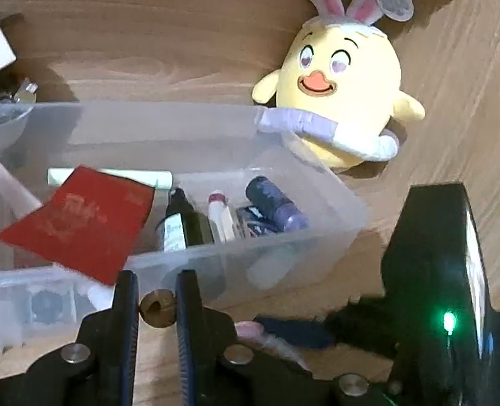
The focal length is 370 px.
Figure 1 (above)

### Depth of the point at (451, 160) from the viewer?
39.9 cm.

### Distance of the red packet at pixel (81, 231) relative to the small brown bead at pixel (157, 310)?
7.0 cm.

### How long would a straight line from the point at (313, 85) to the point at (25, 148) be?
29.6 cm.

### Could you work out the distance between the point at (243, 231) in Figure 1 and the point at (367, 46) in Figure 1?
24.8 cm.

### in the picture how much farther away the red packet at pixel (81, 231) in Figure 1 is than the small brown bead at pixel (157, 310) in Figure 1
4.4 cm.

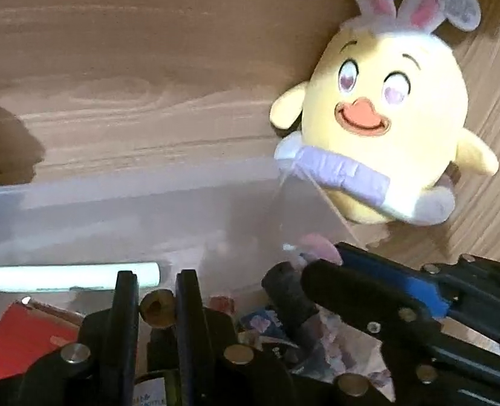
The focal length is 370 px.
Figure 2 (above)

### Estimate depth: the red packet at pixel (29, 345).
12.1 cm.

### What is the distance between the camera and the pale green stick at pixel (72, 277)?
19.6 cm.

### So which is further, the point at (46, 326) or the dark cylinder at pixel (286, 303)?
The dark cylinder at pixel (286, 303).

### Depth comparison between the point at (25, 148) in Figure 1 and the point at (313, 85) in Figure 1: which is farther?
The point at (313, 85) in Figure 1.

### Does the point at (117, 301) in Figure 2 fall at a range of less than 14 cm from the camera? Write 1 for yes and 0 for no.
1

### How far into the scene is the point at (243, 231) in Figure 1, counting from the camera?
29.8 cm.

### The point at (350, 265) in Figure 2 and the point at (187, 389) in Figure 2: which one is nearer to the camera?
The point at (187, 389) in Figure 2.

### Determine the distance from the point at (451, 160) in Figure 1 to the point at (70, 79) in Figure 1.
44.3 cm.

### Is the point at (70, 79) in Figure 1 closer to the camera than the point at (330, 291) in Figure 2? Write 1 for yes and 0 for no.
0

